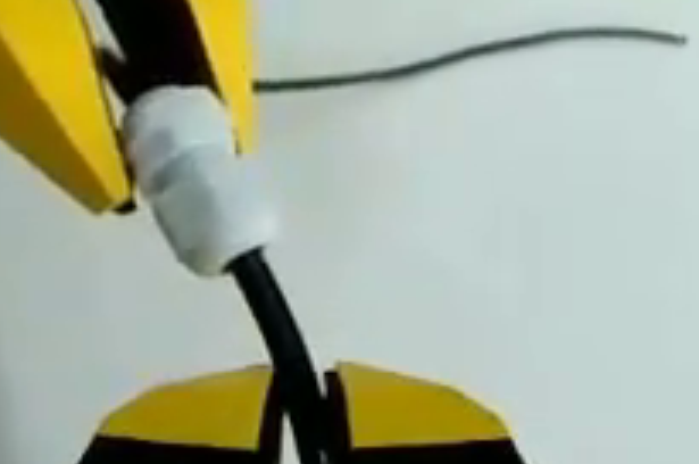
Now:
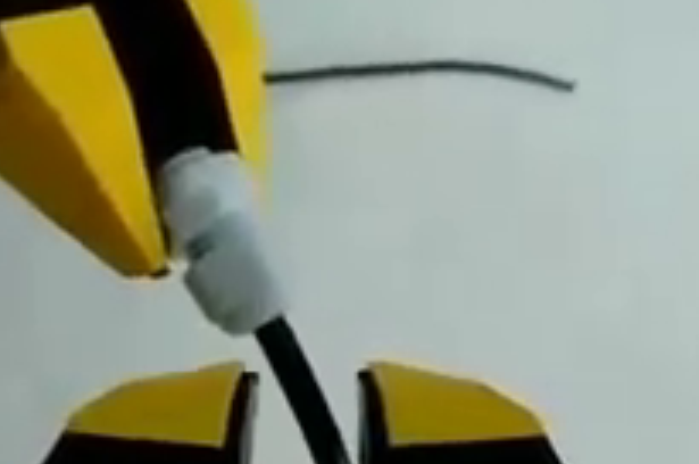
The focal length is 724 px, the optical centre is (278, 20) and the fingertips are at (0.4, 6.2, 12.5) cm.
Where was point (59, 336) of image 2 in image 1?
[115, 351]
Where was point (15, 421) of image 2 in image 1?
[68, 442]
